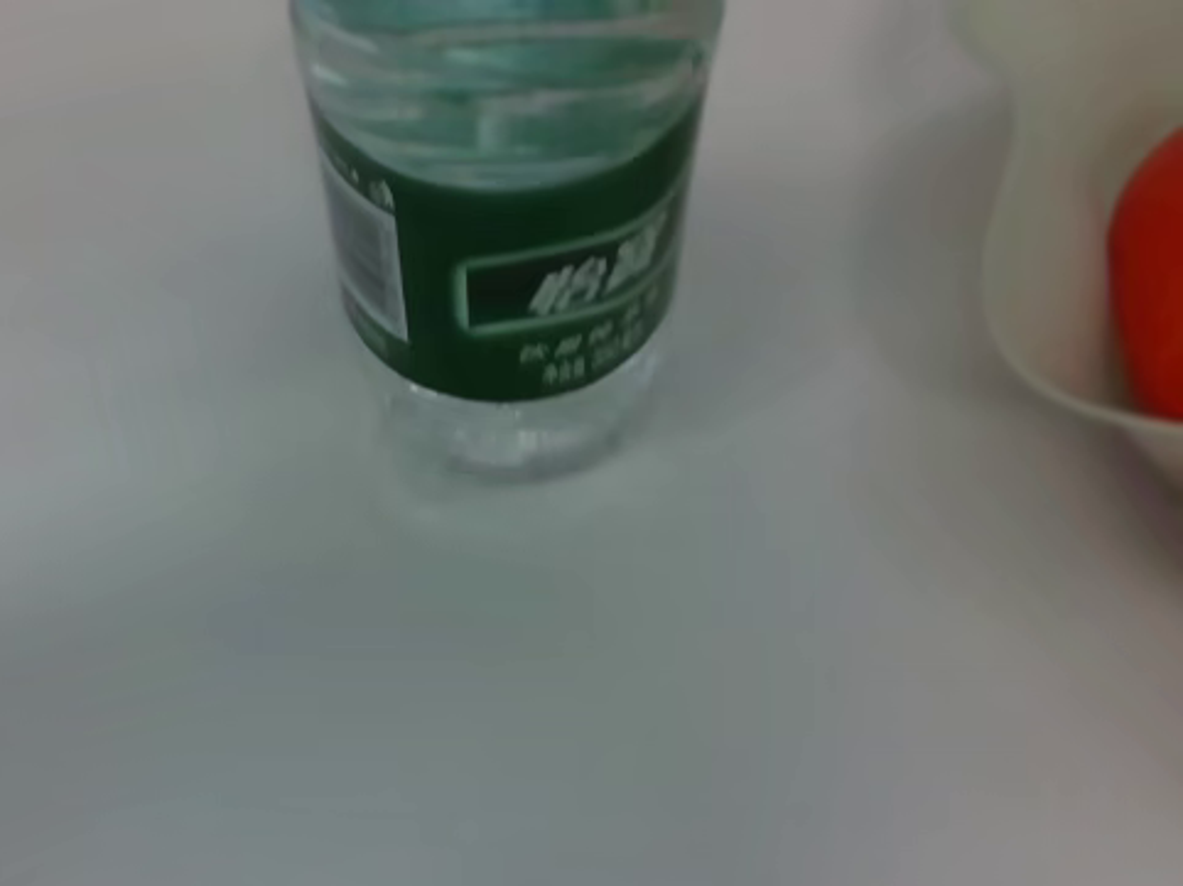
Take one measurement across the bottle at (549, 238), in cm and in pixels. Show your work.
Real size ≈ 5.4 cm
Opposite edges: (335, 238), (681, 238)
Size in the image = 681 - 335 = 346 px
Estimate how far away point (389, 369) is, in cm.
25.5
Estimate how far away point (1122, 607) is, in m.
0.26
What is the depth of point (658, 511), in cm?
27.2
